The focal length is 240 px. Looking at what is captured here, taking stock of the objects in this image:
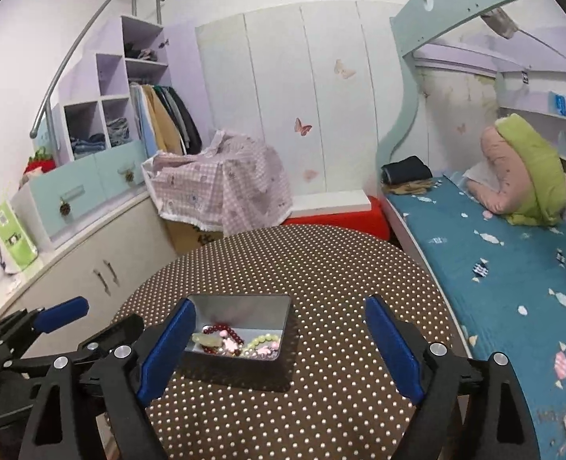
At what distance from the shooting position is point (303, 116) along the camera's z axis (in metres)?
1.59

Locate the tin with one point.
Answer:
(239, 307)

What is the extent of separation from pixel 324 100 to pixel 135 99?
1.24 metres

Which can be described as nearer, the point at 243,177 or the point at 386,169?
the point at 243,177

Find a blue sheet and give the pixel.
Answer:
[500,260]

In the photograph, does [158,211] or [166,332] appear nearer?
[166,332]

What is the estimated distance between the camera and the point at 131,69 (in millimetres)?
1113

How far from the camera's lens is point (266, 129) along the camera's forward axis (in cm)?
165.9

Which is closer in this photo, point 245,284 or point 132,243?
point 245,284

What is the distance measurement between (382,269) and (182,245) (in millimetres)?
1164

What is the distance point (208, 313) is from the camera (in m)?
0.32

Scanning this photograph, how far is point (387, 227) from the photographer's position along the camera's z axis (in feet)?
4.83

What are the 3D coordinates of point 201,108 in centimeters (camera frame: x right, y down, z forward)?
(-58.4, -88.7, 155.7)

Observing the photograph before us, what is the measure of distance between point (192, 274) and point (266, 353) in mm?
273

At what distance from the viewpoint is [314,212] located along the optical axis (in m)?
1.58

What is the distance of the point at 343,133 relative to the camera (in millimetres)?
1606

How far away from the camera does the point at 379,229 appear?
1.49 m

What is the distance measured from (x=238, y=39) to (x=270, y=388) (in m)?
1.94

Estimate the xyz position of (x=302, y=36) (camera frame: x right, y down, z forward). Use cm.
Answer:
(14.6, -134.5, 130.5)
